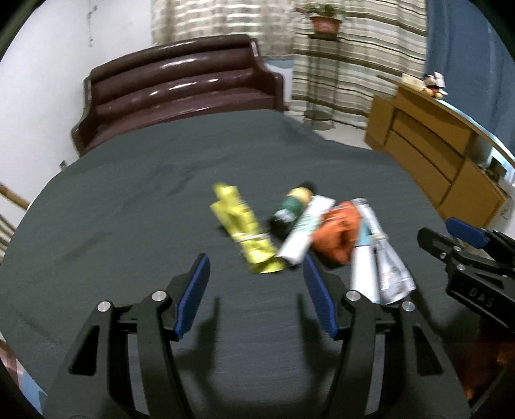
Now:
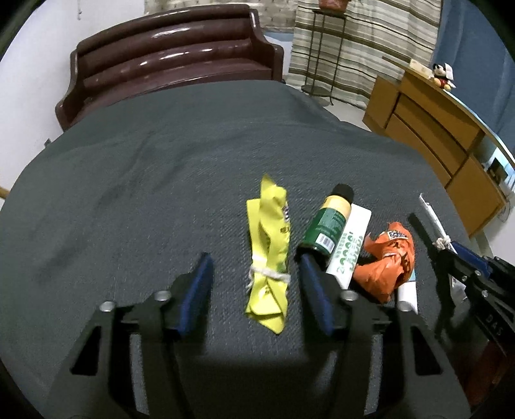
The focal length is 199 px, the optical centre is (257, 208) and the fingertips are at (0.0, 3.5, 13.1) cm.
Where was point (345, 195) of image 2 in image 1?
[308, 186]
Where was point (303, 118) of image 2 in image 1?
[287, 141]
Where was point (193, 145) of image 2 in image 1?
[195, 165]
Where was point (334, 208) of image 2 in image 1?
[294, 196]
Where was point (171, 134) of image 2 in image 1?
[178, 157]
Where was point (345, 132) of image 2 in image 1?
[323, 148]
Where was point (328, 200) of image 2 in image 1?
[293, 191]
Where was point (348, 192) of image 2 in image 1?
[311, 185]
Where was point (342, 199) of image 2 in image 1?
[305, 189]
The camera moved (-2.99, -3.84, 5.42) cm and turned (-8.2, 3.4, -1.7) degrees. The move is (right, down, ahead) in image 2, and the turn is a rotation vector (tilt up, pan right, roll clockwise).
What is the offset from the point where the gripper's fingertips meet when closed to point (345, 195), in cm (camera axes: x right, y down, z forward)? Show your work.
Match in image 1: (308, 186)
Lens distortion: too large to triangulate
Estimated depth ≈ 14.7 cm
Right of the camera ≈ 6.9 cm
Down from the camera ≈ -1.0 cm
From the fingertips = (right, down, depth) - fingertips = (6.9, -1.0, 14.7) - (0.0, 3.5, 13.1) = (6.9, -4.5, 1.6) cm
Between the fingers? no
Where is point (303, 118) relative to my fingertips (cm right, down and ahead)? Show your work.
Match in image 1: (287, 141)
Lens distortion: small
With the camera's turn undone = (287, 141) rotated by (8.2, -3.4, 1.7) degrees = (279, 109)
Disparity in x = 279 - 303 = -24 px
Pixels from centre = 279 - 257 = 22 px
Depth = (focal length * move right - pixels from centre * move ahead) / disparity = (199 * (-2.99) - 22 * 5.42) / (-24) = (-595.01 - 119.24) / (-24) = -714.25 / (-24) = 29.8 cm
Right of the camera ≈ 7.4 cm
Down from the camera ≈ -14.6 cm
From the fingertips = (right, down, depth) - fingertips = (7.4, -14.6, 29.8) - (0.0, 3.5, 13.1) = (7.4, -18.1, 16.7) cm
Between the fingers? no
